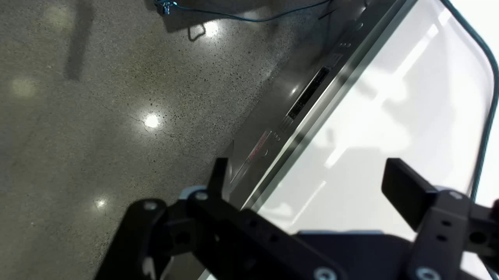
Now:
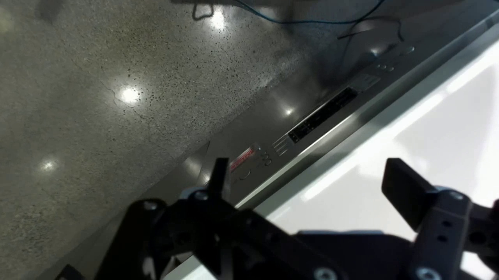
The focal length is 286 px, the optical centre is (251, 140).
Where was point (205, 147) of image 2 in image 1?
[231, 146]
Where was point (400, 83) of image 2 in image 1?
[357, 54]
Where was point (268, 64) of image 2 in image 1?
[264, 60]
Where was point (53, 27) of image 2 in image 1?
[81, 83]
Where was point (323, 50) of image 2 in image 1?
[309, 32]
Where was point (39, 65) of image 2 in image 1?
[79, 117]
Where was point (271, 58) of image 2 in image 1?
[265, 53]
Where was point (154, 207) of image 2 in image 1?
on the gripper
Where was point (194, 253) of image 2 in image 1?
on the gripper
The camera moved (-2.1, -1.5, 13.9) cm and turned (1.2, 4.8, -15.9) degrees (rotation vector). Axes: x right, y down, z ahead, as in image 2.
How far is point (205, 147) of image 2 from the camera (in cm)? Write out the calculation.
In image 1: (231, 146)
Lens distortion: small
Without the rotation = (231, 146) rotated by (-1.2, -4.8, 15.9) degrees = (205, 143)
Shift in y = 143 - 147 = -4 px, too small to triangulate
Depth by eye ≈ 97.5 cm
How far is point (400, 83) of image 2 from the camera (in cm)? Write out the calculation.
In image 1: (357, 54)
Lens distortion: small
Without the rotation = (357, 54) rotated by (-1.2, -4.8, 15.9) degrees = (348, 91)
Shift in x = 348 - 400 = -52 px
Pixels from centre = 348 - 251 = 97 px
Depth = (focal length · move right - pixels from centre · move ahead) / shift = (286 · (-2.1) - 97 · 13.9) / (-52) = (-600.6 - 1348.3) / (-52) = -1948.9 / (-52) = 37.5 cm
